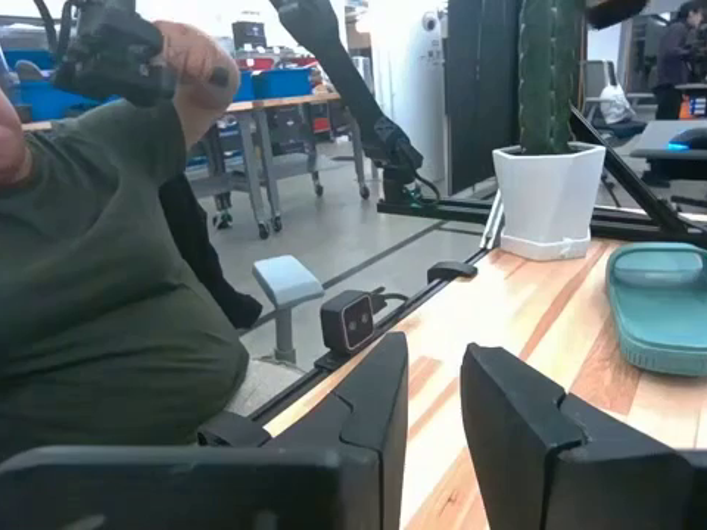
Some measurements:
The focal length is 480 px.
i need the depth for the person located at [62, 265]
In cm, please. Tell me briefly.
Looking through the camera, the person located at [62, 265] is about 49.3 centimetres away.
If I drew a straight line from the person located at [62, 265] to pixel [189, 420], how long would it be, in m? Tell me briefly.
The direct distance between the person located at [62, 265] and pixel [189, 420] works out to 0.212 metres.
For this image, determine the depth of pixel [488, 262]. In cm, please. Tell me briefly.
Pixel [488, 262] lies at roughly 63.1 centimetres from the camera.
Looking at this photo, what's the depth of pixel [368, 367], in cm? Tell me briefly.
From the lens, pixel [368, 367] is about 8.5 centimetres away.
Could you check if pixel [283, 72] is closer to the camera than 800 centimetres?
yes
